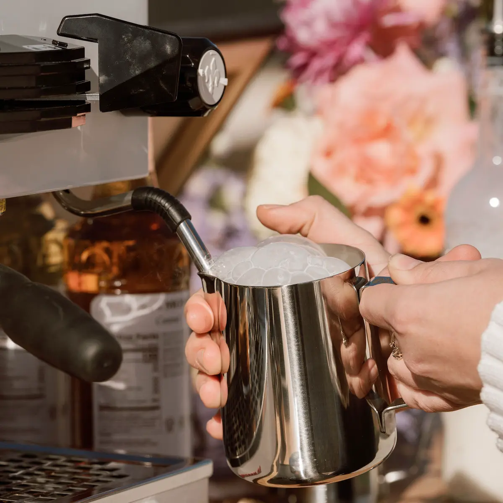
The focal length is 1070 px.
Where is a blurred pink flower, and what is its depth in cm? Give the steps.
Pixel: (392, 132)
Edges: (320, 182), (465, 84)
Apparent size = √((465 - 320)² + (182 - 84)²) = 175 px
Physical size ≈ 12.7 cm
Depth = focal length × physical size / apparent size = 1070 × 12.7 / 175 = 77.7 cm
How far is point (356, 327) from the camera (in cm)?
51.1
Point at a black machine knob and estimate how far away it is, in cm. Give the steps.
Pixel: (151, 67)
Edges: (58, 30), (221, 95)
Apparent size = √((221 - 58)² + (95 - 30)²) = 175 px
Physical size ≈ 8.3 cm
Depth = focal length × physical size / apparent size = 1070 × 8.3 / 175 = 50.7 cm
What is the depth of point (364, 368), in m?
0.512
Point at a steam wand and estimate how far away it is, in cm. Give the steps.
Pixel: (144, 204)
Edges: (52, 193), (211, 256)
Apparent size = √((211 - 52)² + (256 - 193)²) = 171 px
Physical size ≈ 8.9 cm
Depth = focal length × physical size / apparent size = 1070 × 8.9 / 171 = 55.7 cm
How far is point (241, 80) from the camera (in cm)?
82.2
